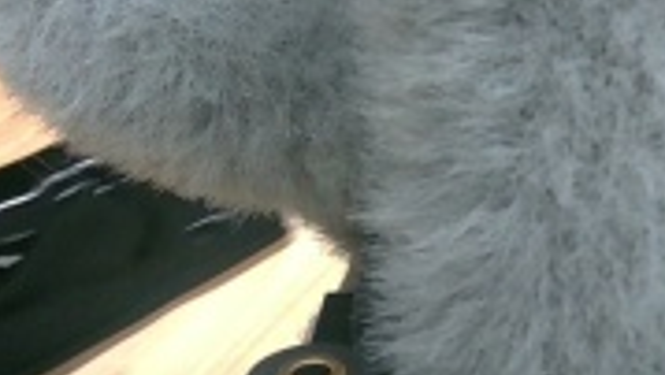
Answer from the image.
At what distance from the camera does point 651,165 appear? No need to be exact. About 7 cm.
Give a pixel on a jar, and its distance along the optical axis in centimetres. I can't answer that: there isn't a jar in the photo.
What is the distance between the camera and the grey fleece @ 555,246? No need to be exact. About 7 cm.
